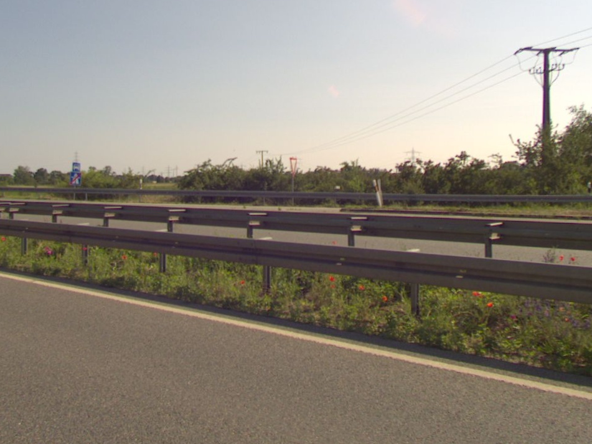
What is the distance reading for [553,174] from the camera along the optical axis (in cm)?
3521

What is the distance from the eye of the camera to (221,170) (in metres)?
38.7

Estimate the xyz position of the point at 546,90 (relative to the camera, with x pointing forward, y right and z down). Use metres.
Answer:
(51.41, 20.22, -10.46)

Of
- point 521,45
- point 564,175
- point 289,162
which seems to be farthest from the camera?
point 521,45

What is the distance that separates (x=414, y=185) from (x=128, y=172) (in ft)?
65.5

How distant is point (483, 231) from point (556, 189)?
2802 centimetres

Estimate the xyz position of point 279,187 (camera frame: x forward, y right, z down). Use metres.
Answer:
(37.07, -1.03, -2.03)

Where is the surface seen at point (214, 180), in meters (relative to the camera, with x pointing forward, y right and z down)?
(38.08, -5.09, -2.52)

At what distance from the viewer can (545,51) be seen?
168 feet

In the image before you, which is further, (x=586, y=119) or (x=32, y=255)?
(x=586, y=119)

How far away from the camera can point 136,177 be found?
42.4m

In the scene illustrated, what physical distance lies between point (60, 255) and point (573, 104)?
47110 mm

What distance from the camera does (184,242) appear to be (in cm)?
813

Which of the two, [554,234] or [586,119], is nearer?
[554,234]

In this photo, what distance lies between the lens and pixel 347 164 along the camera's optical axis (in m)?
37.5

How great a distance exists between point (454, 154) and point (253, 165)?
1169 cm

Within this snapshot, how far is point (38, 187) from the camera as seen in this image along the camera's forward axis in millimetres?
38785

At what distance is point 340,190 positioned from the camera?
107 feet

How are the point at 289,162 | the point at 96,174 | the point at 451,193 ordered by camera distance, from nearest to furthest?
the point at 451,193
the point at 289,162
the point at 96,174

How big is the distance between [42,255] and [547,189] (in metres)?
29.8

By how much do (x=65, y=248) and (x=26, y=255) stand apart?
673 mm

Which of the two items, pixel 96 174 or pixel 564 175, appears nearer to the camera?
pixel 564 175

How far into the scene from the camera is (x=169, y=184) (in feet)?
137
